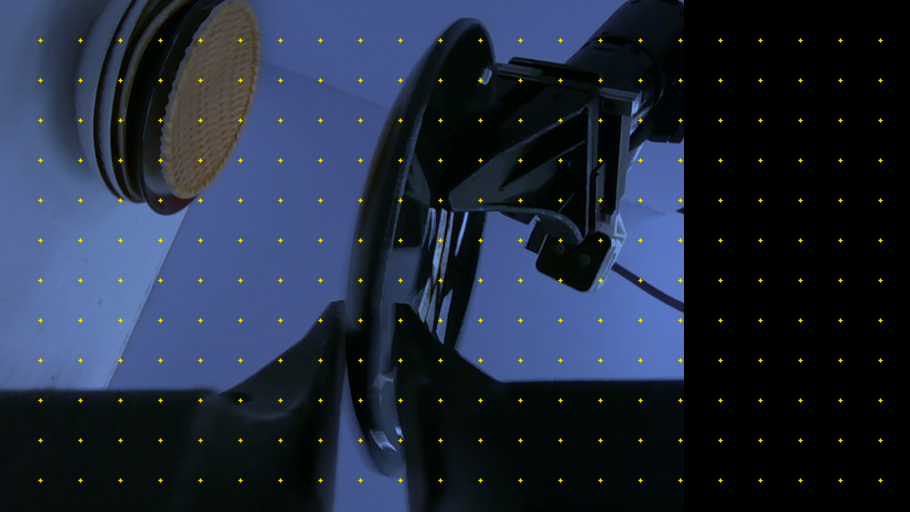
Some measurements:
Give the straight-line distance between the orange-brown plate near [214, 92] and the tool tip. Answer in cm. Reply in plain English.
Right now, the orange-brown plate near [214, 92] is 33.5 centimeters from the gripper tips.
